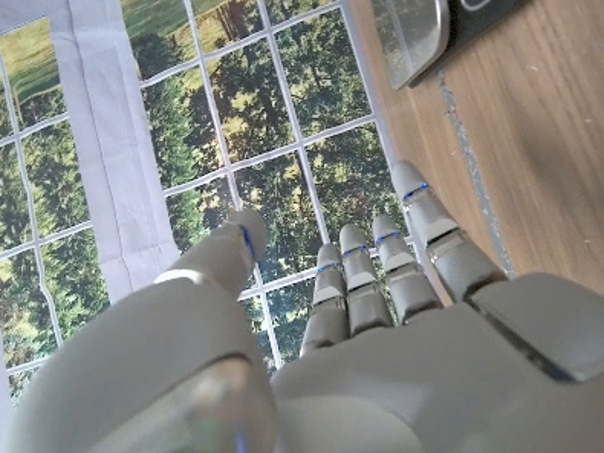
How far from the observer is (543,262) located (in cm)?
19.5

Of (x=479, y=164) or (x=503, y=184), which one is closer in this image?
(x=503, y=184)

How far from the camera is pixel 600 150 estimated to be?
0.445 feet

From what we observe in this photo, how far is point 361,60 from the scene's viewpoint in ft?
1.930

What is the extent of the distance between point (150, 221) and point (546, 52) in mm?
623

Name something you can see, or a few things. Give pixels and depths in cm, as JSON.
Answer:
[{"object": "scale", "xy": [454, 9], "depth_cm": 19.4}]

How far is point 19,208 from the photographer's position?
70.9cm

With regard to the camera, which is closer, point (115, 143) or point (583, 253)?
point (583, 253)

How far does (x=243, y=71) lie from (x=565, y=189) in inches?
22.76

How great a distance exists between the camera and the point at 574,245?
0.538ft

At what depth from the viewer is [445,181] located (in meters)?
0.338

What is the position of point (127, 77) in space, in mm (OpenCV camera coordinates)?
(-317, -251, 687)

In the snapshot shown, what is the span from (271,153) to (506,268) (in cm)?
43.8

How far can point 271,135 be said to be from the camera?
2.005 feet

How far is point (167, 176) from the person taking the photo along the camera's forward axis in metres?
0.646

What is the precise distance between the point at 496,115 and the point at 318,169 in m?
0.382

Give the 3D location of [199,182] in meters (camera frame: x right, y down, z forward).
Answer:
(-0.176, -0.068, 0.630)

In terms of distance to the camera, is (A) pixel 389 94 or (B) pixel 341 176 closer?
(A) pixel 389 94
